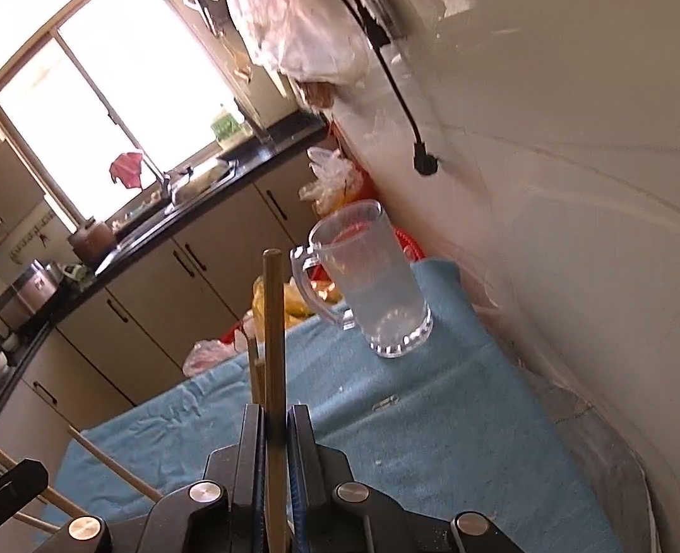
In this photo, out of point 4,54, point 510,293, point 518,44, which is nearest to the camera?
point 518,44

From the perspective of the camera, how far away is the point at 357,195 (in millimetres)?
1195

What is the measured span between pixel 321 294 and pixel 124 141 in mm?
1522

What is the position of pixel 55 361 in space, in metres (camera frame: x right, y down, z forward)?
(-1.181, 0.338, 1.280)

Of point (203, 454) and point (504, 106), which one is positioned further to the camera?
point (203, 454)

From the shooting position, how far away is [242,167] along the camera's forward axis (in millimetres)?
1426

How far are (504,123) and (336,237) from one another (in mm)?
210

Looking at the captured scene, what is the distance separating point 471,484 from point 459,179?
1.355 feet

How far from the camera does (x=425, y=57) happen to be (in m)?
0.394

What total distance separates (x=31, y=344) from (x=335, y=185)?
1.328 metres

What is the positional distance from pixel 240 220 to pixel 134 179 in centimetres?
62.2

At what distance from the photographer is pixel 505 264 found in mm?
535

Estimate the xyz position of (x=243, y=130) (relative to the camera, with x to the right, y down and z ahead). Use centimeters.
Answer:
(-44.3, -72.0, 175.8)

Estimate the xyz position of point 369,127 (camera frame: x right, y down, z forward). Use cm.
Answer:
(7.6, -33.4, 83.2)

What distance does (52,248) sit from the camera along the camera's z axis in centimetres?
171.0

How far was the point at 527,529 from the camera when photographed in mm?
211

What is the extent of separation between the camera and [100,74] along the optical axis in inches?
59.39

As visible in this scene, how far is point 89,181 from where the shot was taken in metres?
1.725

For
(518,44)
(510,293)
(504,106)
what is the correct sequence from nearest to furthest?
(518,44) < (504,106) < (510,293)

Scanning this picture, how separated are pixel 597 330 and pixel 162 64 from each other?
1.997 meters

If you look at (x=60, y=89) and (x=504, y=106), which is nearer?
(x=504, y=106)

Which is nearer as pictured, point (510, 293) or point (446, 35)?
point (446, 35)

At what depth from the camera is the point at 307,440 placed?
0.097m
